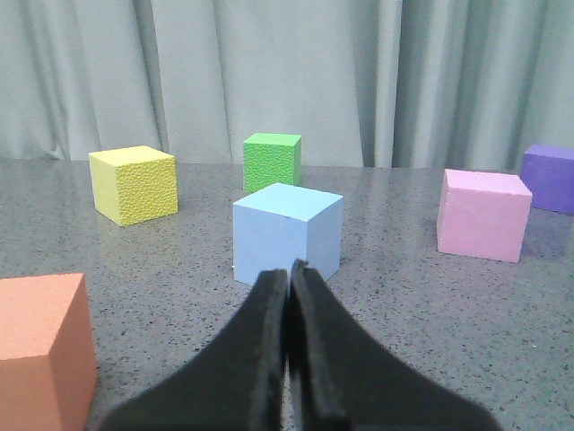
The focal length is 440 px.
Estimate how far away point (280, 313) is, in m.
0.10
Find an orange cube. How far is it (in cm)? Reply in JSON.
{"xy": [47, 340], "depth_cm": 16.2}
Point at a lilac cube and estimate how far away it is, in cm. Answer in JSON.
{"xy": [547, 174], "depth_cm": 47.8}
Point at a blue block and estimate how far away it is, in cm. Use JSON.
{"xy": [285, 224], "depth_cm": 29.0}
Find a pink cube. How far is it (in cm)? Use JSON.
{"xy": [485, 206], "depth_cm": 35.6}
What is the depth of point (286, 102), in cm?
62.2
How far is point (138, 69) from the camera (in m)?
0.60
